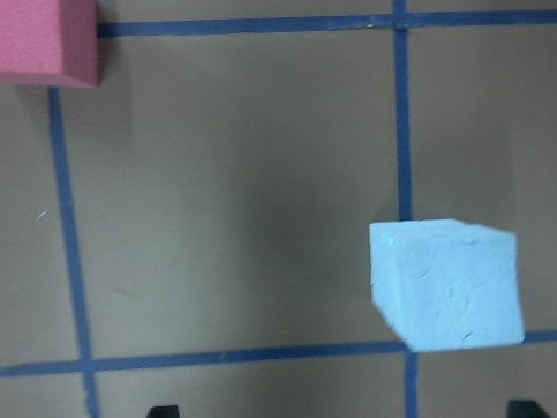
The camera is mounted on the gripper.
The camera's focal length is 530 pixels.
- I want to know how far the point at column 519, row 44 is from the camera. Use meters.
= 0.396
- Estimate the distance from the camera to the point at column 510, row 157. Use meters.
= 0.407
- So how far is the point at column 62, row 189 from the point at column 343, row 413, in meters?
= 0.283
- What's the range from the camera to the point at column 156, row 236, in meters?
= 0.415
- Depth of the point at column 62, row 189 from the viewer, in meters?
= 0.411
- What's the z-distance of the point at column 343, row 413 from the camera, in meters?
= 0.432
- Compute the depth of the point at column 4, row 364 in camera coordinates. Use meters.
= 0.427
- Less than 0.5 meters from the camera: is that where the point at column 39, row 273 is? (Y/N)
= Y
